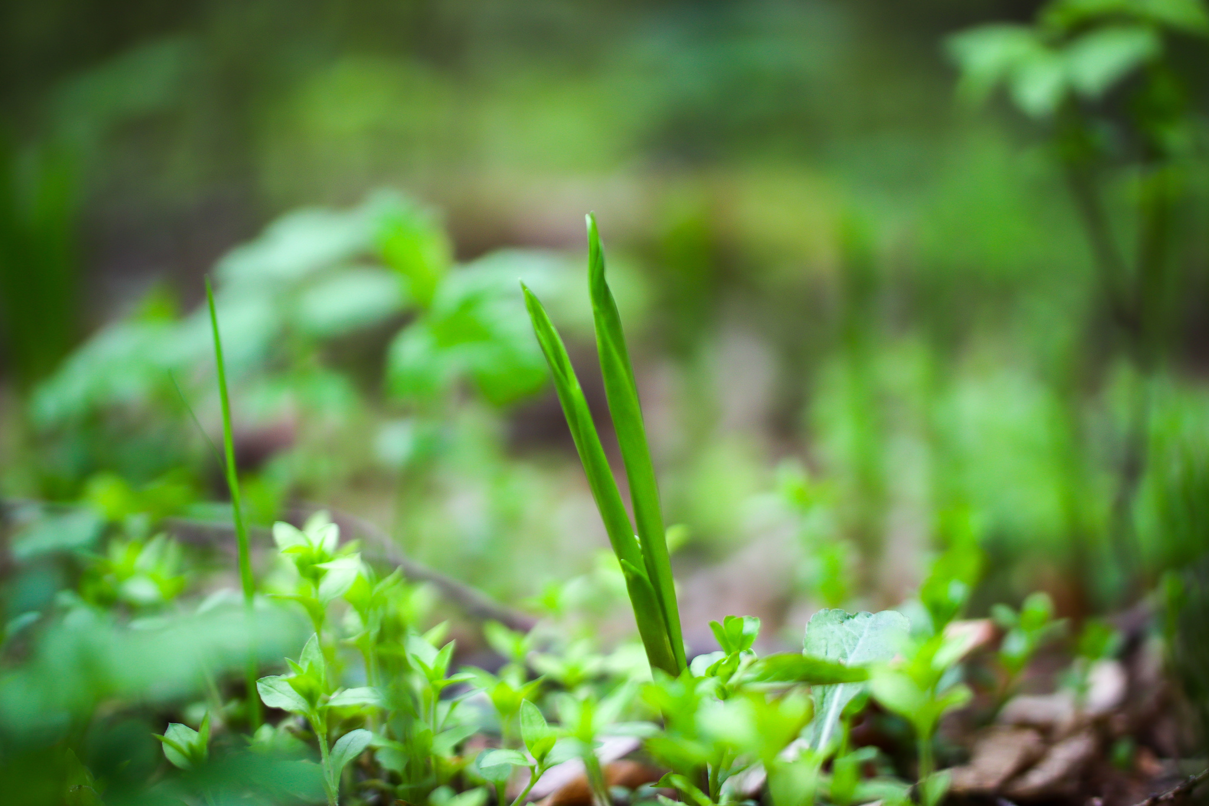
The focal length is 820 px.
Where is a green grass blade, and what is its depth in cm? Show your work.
Location: (631, 439)
Edge pixels: (588, 218), (682, 667)
Size in the image = sqrt((682 - 588)^2 + (667 - 218)^2) = 459 px
Physical size ≈ 11.8 cm
Depth = focal length * physical size / size in the image = 820 * 11.8 / 459 = 21.1 cm
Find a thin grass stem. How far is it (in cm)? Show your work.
Location: (235, 505)
Edge pixels: (209, 280), (257, 726)
Size in the image = sqrt((257 - 209)^2 + (726 - 280)^2) = 449 px
Physical size ≈ 12.1 cm
Depth = focal length * physical size / size in the image = 820 * 12.1 / 449 = 22.1 cm
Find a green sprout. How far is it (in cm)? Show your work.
Location: (634, 457)
Edge pixels: (590, 214), (673, 674)
Size in the image = sqrt((673 - 590)^2 + (674 - 214)^2) = 467 px
Physical size ≈ 11.9 cm
Depth = focal length * physical size / size in the image = 820 * 11.9 / 467 = 20.9 cm
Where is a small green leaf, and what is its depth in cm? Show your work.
Location: (848, 652)
Edge pixels: (810, 744), (869, 613)
Size in the image = sqrt((869 - 810)^2 + (744 - 613)^2) = 144 px
Physical size ≈ 3.8 cm
Depth = focal length * physical size / size in the image = 820 * 3.8 / 144 = 21.6 cm
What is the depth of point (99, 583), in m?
0.264
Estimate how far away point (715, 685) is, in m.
0.203
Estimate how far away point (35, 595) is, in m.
0.274
